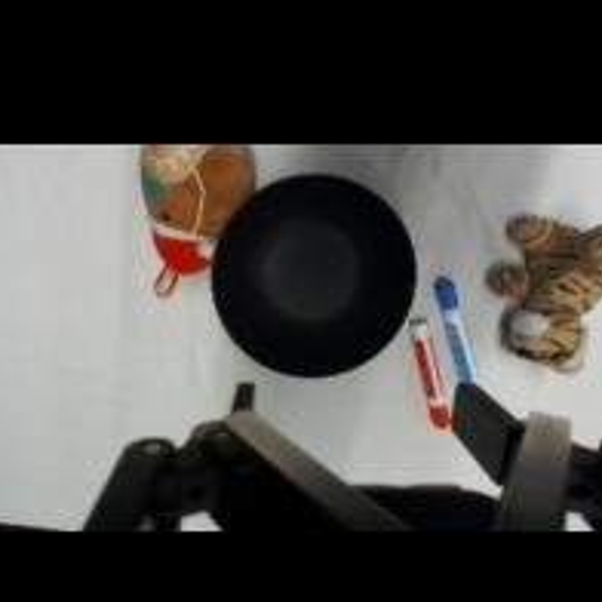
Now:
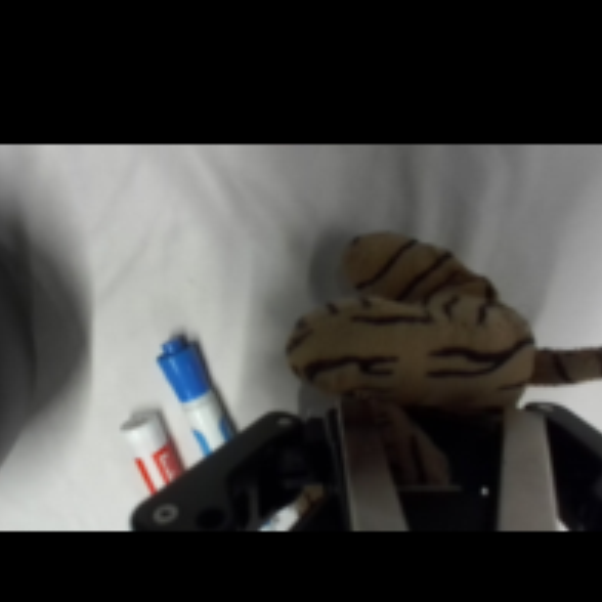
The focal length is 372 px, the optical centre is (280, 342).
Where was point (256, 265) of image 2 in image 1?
[484, 244]
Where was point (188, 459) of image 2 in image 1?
[435, 345]
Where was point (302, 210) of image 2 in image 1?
[509, 218]
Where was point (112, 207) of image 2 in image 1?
[420, 218]
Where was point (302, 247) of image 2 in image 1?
[507, 235]
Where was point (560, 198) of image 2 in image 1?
out of view
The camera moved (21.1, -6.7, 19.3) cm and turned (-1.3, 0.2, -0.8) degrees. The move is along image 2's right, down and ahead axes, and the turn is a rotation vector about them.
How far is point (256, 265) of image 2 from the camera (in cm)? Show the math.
Same point in image 1: (484, 244)
Lens distortion: small
Without the rotation = (484, 244) rotated by (1.3, -0.2, 0.8) degrees = (485, 238)
Shift in x = 485 - 256 = 229 px
Pixels from centre = 485 - 280 = 205 px
Depth = (focal length * move right - pixels from centre * move ahead) / shift = (372 * 21.1 - 205 * 19.3) / 229 = (7849.2 - 3956.5) / 229 = 3892.7 / 229 = 17.0 cm
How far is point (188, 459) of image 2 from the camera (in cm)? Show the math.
Same point in image 1: (435, 345)
Lens distortion: small
Without the rotation = (435, 345) rotated by (1.3, -0.2, 0.8) degrees = (433, 339)
Shift in x = 433 - 188 = 245 px
Pixels from centre = 433 - 280 = 153 px
Depth = (focal length * move right - pixels from centre * move ahead) / shift = (372 * 21.1 - 153 * 19.3) / 245 = (7849.2 - 2952.9) / 245 = 4896.3 / 245 = 20.0 cm
